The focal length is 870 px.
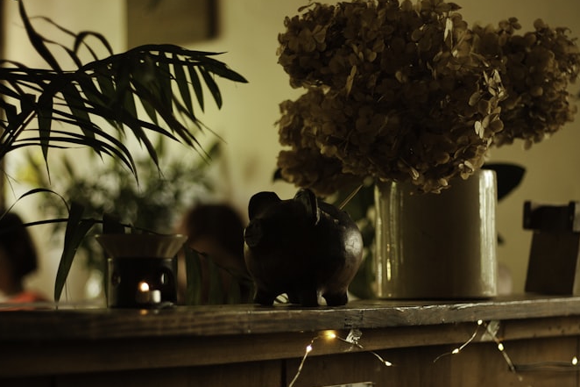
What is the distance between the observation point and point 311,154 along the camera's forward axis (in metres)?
1.24

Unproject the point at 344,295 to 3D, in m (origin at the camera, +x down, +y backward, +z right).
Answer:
(0.12, -1.03, 0.06)

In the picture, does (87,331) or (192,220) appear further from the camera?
(192,220)

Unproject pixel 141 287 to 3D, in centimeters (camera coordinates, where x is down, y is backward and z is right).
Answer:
(9, -84, -14)

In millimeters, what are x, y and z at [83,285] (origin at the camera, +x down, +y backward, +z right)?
(480, -4558, -1076)

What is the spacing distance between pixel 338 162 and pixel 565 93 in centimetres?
35

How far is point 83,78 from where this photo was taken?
3.42 ft

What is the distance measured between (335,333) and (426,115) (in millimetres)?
303

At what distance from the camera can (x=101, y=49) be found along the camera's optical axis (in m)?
4.65

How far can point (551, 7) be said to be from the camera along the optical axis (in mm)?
2585

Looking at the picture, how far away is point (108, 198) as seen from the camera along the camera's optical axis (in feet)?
13.9

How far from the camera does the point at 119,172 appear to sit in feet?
13.6

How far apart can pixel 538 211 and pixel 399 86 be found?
0.46 meters

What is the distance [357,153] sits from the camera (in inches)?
44.5

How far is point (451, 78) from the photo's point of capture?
1.09 metres

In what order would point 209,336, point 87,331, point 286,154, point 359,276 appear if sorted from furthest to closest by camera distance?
point 359,276 → point 286,154 → point 209,336 → point 87,331

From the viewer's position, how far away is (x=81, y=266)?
14.7 ft

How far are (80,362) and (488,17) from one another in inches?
87.7

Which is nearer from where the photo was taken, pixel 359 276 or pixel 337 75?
pixel 337 75

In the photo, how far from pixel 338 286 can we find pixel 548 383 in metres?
0.47

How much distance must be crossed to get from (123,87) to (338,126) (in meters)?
0.31

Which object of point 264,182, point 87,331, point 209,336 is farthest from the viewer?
point 264,182
